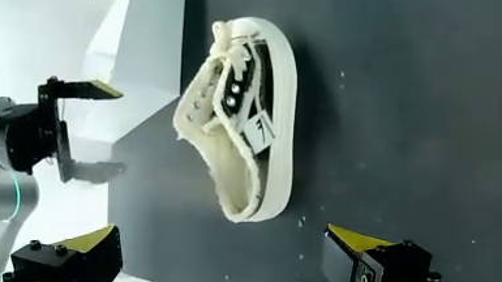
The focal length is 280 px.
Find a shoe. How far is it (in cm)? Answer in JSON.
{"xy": [235, 112], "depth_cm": 27.5}
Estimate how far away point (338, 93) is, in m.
0.273
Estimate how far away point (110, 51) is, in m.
0.786
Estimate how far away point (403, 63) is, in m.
0.219
